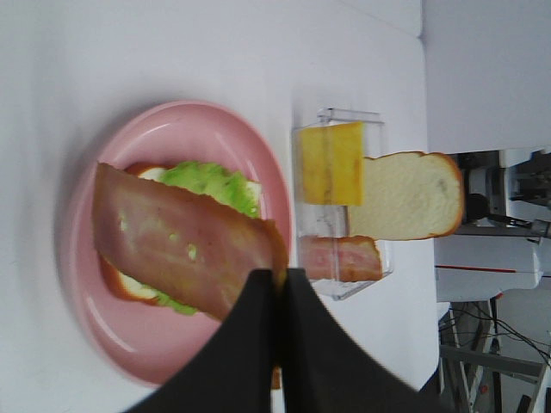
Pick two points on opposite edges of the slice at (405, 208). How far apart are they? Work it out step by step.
Actual size ≈ 10.1 cm
Edge pixels: (405, 152), (405, 239)
Size in pixels = 239 - 152 = 87 px
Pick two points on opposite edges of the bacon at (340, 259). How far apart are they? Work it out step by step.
Actual size ≈ 4.3 cm
Edge pixels: (340, 237), (340, 280)
Size in pixels = 280 - 237 = 43 px
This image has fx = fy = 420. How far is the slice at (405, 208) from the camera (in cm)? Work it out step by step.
Depth = focal length × actual size / size in pixels = 420 × 10.1 / 87 = 48.8 cm
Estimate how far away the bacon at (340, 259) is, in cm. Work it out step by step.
Depth = focal length × actual size / size in pixels = 420 × 4.3 / 43 = 42.0 cm
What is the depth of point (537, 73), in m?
0.669
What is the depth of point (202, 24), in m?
0.367
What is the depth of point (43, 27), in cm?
26.8
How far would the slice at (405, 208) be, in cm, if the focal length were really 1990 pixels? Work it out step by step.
Depth = focal length × actual size / size in pixels = 1990 × 10.1 / 87 = 231.0 cm
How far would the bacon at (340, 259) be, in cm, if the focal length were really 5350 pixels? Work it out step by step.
Depth = focal length × actual size / size in pixels = 5350 × 4.3 / 43 = 535.0 cm
